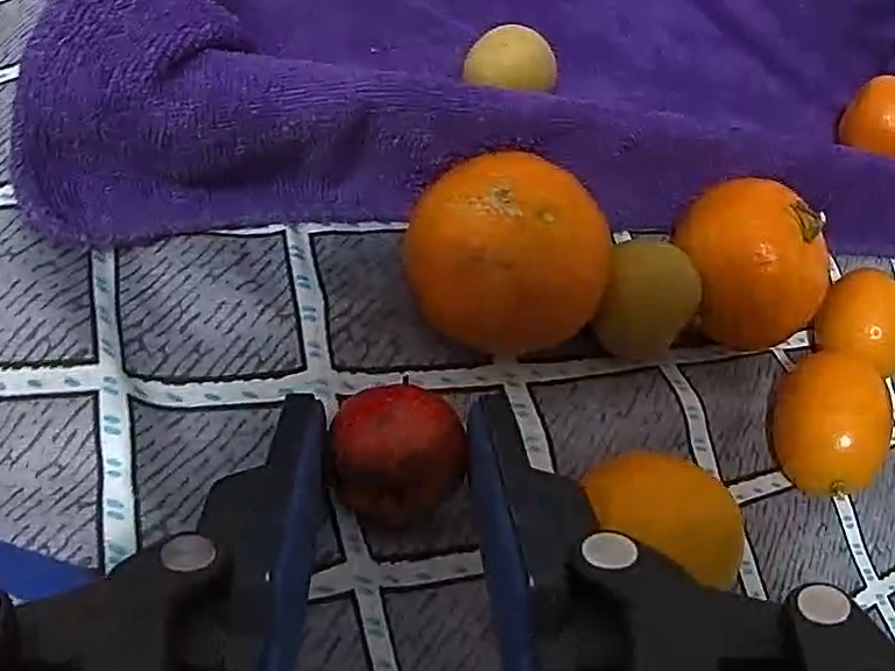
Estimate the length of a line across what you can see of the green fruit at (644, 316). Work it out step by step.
True size ~ 2.7 cm
Endpoints: (633, 359), (665, 240)
Size in the image = sqrt((665 - 633)**2 + (359 - 240)**2) = 123 px
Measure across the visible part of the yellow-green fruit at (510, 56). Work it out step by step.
True size ~ 2.3 cm
Endpoints: (469, 52), (556, 62)
Size in the image = sqrt((556 - 469)**2 + (62 - 52)**2) = 88 px
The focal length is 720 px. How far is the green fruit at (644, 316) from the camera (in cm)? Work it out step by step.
Depth = focal length * true size / size in the image = 720 * 2.7 / 123 = 15.8 cm
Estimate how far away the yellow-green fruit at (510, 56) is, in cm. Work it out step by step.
Depth = focal length * true size / size in the image = 720 * 2.3 / 88 = 18.8 cm
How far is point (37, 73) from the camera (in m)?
0.113
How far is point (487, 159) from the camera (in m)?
0.142
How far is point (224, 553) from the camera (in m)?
0.075
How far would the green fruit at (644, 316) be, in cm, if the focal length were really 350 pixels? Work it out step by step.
Depth = focal length * true size / size in the image = 350 * 2.7 / 123 = 7.7 cm
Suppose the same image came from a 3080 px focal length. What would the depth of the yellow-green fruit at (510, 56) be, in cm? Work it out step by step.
Depth = focal length * true size / size in the image = 3080 * 2.3 / 88 = 80.5 cm
